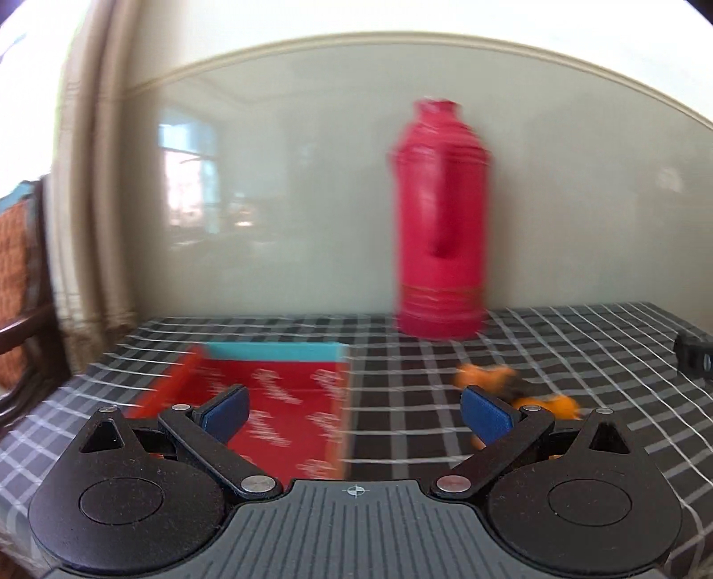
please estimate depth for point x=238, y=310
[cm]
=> 63.6 centimeters from the camera.
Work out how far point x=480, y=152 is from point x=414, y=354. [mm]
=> They're about 301 millimeters apart.
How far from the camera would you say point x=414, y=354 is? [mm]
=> Somewhere near 441 millimeters.
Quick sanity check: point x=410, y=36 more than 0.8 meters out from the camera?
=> no
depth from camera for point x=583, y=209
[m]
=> Approximately 0.538 meters.
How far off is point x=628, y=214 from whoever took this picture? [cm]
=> Point x=628, y=214 sits about 52.7 centimeters away.
